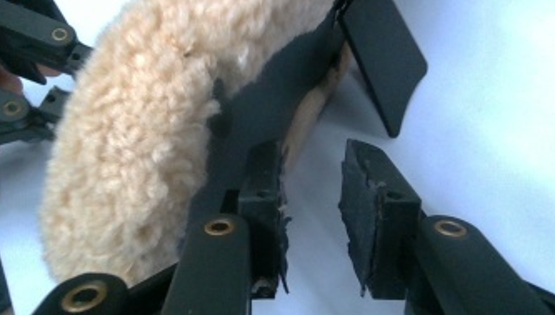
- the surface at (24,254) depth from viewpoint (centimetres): 20
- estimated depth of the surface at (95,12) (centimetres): 30
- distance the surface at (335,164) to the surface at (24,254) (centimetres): 18
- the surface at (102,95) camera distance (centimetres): 7
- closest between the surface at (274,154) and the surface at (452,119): surface at (274,154)
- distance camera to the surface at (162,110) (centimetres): 6
